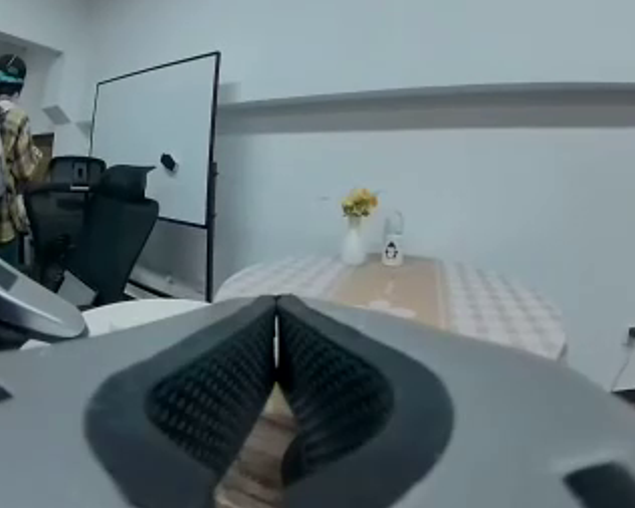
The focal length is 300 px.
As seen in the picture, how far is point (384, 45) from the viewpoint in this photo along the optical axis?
98.1 cm

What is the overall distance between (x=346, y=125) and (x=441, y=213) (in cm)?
54.6

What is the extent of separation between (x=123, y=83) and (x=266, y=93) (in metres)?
0.915

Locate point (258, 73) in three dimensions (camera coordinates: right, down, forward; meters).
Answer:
(-0.262, -0.805, 1.180)

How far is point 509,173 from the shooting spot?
106.7 centimetres

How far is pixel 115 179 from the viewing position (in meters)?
1.046

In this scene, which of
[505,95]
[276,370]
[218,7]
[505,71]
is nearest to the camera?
[276,370]

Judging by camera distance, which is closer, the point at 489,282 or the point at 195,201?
the point at 489,282

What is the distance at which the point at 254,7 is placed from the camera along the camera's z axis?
109.9 cm

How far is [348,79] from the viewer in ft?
3.495

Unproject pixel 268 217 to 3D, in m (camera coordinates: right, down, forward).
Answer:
(-0.239, -0.170, 1.481)

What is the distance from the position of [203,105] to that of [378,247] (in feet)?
3.240

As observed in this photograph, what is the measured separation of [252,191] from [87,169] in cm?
78.4

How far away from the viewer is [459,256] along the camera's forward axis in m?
1.209

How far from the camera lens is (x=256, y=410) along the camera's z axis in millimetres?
110

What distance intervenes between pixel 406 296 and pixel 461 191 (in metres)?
0.523

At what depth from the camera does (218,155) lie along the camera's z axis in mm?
1501

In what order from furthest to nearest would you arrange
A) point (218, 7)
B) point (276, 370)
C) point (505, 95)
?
point (218, 7) > point (505, 95) > point (276, 370)

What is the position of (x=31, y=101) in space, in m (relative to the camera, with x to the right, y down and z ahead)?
(-2.605, -1.165, 1.796)

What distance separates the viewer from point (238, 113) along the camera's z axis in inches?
55.30

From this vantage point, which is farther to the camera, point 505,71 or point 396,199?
point 396,199

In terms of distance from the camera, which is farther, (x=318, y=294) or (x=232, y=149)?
(x=232, y=149)

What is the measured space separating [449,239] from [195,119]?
1.194m
